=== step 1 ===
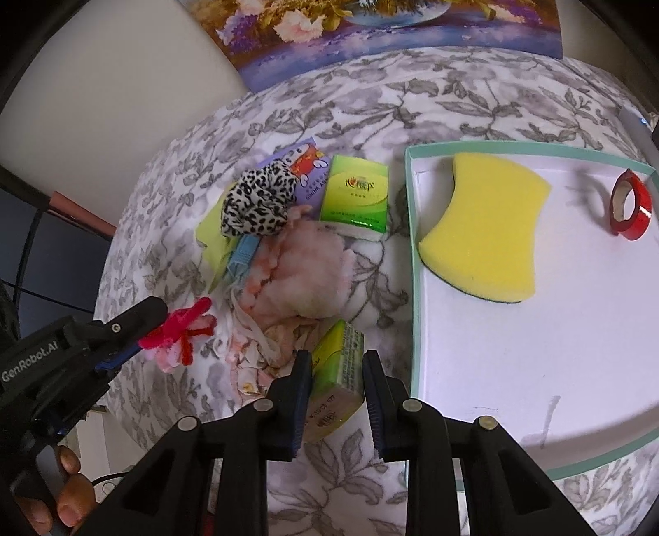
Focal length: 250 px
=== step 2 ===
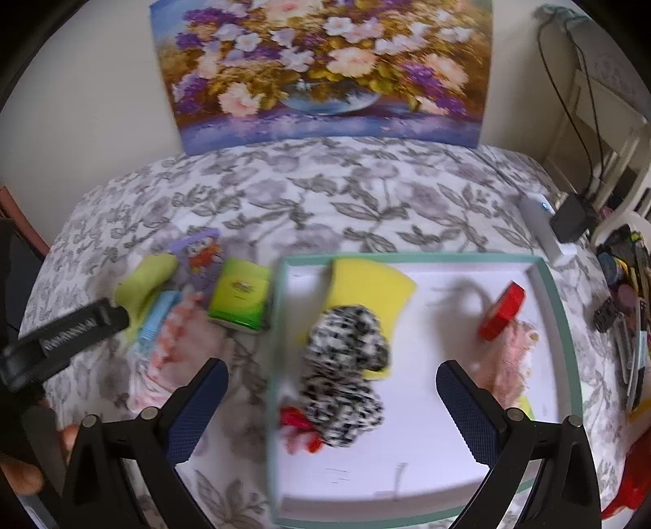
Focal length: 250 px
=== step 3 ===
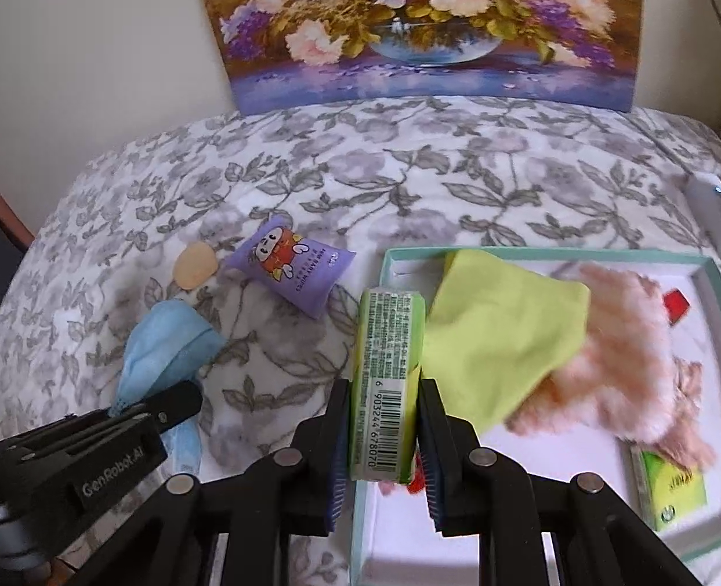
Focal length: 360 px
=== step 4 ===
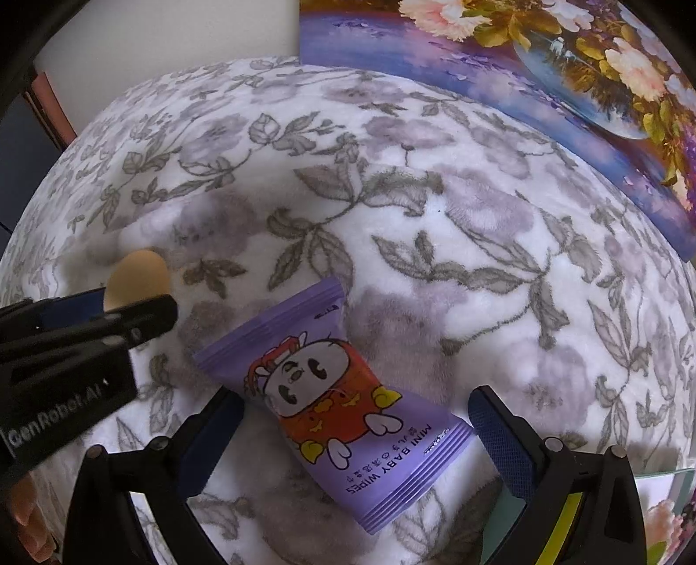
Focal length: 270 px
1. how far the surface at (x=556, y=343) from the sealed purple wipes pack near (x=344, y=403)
about 4.7 inches
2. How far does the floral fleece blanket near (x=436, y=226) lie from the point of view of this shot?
about 5.5 inches
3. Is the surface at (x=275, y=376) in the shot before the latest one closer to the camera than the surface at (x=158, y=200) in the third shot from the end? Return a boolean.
true
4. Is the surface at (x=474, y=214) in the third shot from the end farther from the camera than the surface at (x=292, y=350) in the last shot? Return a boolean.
true
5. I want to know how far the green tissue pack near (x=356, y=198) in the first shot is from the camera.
about 6.8 inches
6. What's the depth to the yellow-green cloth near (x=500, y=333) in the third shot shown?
about 6.4 inches
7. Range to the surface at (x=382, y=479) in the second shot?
about 6.1 inches
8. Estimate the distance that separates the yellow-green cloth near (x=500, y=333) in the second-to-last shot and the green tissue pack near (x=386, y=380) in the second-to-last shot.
about 3.2 inches
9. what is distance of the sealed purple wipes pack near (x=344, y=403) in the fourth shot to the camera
about 3.1 inches
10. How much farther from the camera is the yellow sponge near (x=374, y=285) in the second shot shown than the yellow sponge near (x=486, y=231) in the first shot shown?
3.1 inches
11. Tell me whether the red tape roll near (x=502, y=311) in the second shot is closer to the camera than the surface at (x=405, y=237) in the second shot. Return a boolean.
true
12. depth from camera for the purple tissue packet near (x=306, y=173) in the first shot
about 8.1 inches
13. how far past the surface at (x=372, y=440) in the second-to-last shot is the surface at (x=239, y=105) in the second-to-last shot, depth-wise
about 15.3 inches
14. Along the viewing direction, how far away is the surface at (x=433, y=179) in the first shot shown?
about 7.1 inches
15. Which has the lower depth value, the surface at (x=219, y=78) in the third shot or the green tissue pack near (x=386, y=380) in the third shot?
the green tissue pack near (x=386, y=380) in the third shot
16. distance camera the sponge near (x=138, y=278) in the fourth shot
about 4.5 inches
